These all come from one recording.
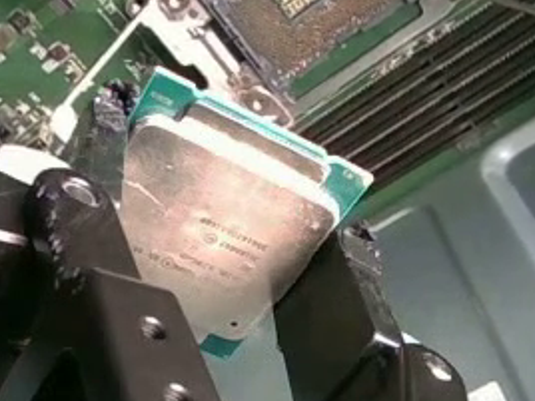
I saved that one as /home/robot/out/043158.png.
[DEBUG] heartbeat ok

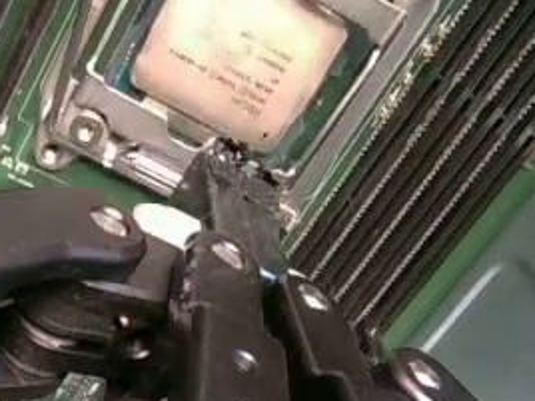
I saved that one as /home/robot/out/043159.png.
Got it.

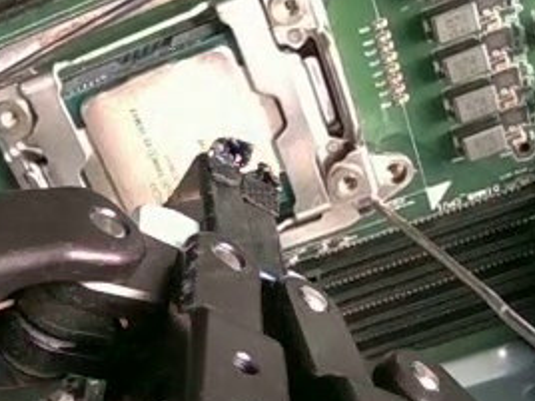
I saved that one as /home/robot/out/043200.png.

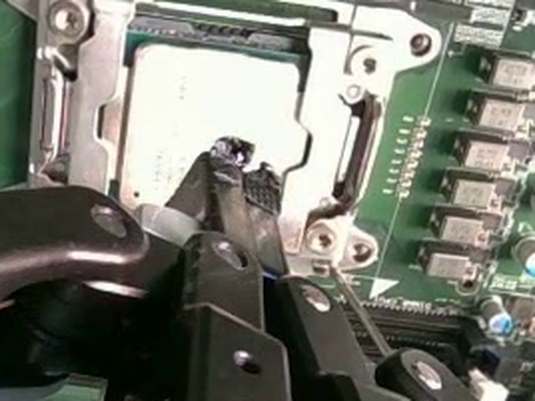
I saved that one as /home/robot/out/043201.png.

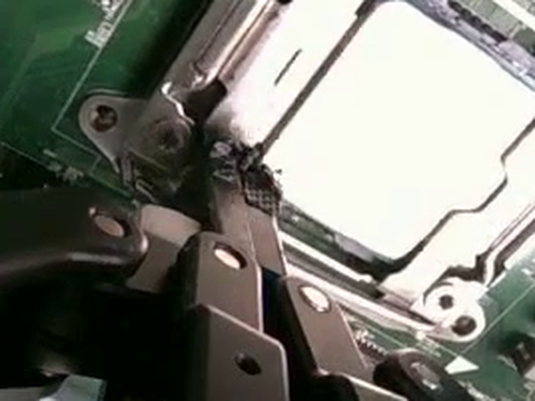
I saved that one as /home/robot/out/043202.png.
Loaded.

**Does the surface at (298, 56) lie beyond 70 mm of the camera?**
yes

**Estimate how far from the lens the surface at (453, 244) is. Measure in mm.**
166

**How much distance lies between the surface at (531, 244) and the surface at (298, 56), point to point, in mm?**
65

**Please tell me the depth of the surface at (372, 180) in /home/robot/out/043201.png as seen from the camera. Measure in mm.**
208

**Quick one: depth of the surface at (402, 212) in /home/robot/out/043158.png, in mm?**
309

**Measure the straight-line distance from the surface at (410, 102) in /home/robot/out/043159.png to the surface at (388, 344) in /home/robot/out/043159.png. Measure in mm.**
73

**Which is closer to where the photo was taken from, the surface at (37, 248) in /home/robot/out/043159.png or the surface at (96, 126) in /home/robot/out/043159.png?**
surface at (37, 248) in /home/robot/out/043159.png

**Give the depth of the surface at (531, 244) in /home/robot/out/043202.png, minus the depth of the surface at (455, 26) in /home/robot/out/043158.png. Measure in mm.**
-111

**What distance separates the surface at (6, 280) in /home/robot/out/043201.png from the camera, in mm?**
94

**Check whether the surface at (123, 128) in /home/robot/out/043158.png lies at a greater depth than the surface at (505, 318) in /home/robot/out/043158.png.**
no

